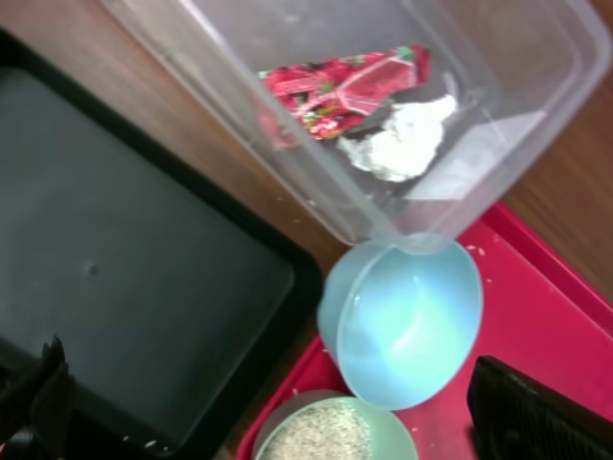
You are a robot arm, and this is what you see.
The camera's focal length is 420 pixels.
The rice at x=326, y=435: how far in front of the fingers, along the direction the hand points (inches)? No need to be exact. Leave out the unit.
5
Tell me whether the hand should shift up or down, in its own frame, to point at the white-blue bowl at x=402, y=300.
down
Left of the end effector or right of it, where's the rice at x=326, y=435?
right
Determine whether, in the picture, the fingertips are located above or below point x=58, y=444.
above
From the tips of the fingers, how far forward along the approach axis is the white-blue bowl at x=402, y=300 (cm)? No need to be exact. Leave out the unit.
20
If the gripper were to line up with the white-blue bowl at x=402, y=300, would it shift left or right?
right
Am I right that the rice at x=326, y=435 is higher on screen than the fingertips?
no
